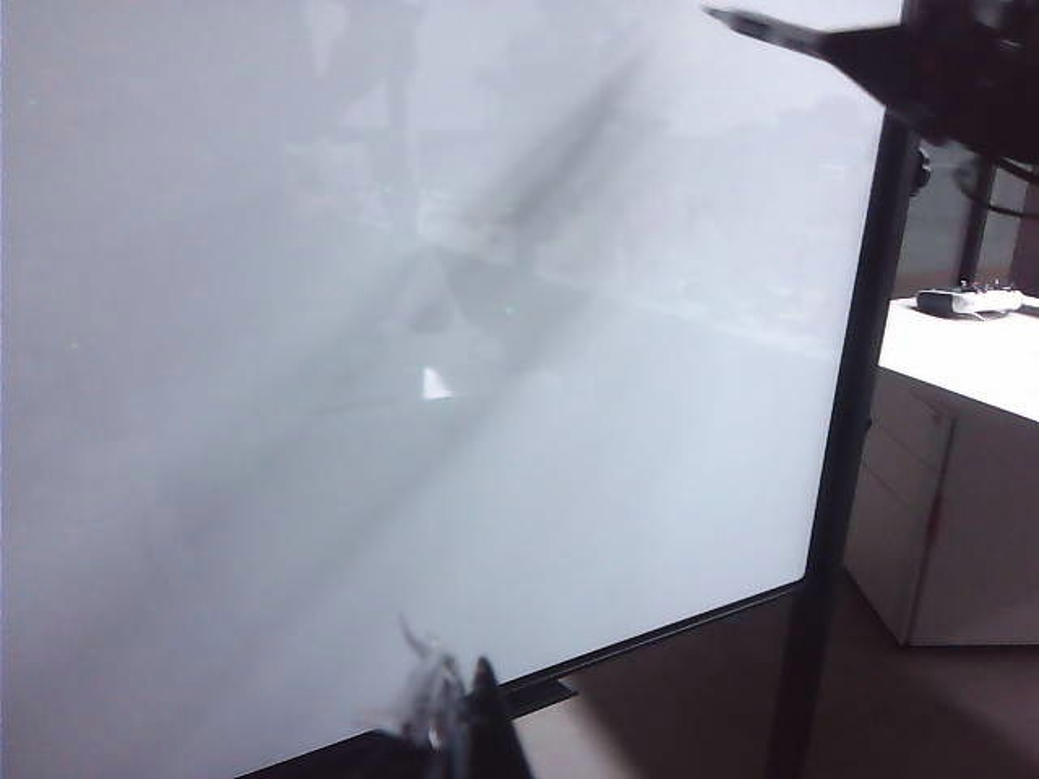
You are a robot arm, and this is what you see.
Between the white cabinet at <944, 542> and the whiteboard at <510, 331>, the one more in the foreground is the whiteboard.
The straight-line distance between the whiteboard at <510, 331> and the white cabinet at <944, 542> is 142.1 cm.
